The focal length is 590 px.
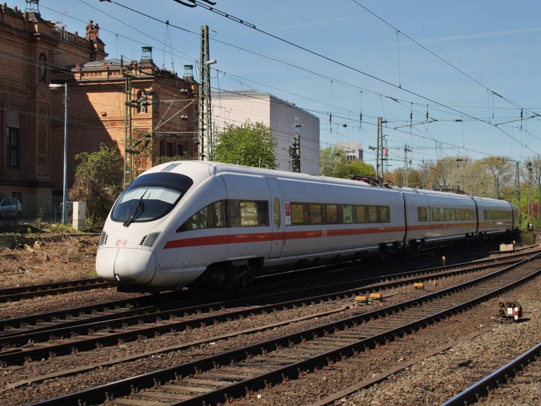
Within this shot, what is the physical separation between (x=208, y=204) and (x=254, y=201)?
1864 millimetres

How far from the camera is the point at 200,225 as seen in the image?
12.7 m

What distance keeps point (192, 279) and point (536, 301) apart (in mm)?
8573

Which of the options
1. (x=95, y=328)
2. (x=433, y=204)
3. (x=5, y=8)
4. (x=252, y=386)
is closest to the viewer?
(x=252, y=386)

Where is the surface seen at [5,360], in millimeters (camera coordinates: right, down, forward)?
(-3502, 2077, 7770)

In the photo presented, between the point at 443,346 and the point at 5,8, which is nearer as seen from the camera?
the point at 443,346

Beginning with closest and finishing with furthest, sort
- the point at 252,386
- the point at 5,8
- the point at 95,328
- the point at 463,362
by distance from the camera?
the point at 252,386 < the point at 463,362 < the point at 95,328 < the point at 5,8

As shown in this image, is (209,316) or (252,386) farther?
(209,316)

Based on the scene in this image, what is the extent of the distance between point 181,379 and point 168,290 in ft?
22.9

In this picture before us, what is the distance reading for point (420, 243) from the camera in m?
26.4

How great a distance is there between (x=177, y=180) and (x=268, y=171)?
394 cm

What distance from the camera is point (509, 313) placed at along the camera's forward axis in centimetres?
1159

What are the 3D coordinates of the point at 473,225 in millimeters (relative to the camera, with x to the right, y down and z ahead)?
(11925, 1329, 34672)

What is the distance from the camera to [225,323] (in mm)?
10784

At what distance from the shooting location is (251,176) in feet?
48.8

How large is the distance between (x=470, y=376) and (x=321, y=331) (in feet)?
9.89

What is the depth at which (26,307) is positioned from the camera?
1233cm

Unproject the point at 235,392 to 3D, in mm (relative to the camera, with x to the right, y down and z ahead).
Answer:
(-402, 2166, 6728)

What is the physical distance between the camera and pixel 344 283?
53.5ft

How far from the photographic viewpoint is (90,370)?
24.8 ft

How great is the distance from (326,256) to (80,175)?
16094 mm

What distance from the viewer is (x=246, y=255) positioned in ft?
46.3

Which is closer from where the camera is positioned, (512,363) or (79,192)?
(512,363)
